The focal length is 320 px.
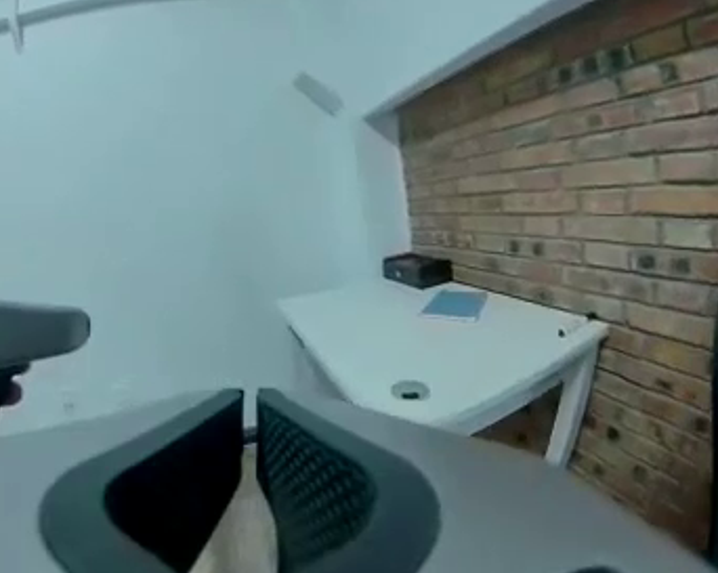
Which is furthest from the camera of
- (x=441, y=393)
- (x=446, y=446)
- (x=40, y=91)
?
(x=40, y=91)

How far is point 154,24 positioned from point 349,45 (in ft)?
2.80

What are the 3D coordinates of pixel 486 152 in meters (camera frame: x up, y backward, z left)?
(0.387, -0.931, -0.401)

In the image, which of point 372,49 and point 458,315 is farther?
point 372,49

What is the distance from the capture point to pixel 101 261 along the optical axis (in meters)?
0.95

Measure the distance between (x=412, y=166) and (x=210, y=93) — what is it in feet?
2.89

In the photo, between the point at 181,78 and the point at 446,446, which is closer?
the point at 446,446

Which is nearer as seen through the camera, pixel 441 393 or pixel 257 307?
pixel 441 393

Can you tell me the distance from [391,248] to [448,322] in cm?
57.1

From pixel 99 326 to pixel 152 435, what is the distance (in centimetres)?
135.4

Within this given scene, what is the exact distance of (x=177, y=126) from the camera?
99.5 centimetres

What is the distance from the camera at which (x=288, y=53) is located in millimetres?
1142

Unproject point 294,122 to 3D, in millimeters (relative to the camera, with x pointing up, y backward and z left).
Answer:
(688, -1208, 240)

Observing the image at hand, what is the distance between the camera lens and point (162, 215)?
1.03m

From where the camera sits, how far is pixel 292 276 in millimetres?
1315

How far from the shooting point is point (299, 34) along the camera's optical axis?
1.14m

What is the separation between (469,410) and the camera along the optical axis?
0.53 meters

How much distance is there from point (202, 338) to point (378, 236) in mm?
850

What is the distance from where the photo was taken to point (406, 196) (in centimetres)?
134.5

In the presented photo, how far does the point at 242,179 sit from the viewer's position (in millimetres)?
1151

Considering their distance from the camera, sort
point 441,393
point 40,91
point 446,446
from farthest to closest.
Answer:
point 40,91 > point 441,393 > point 446,446

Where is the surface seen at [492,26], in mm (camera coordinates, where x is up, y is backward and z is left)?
(568, -604, -351)

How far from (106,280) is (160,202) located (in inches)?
15.44
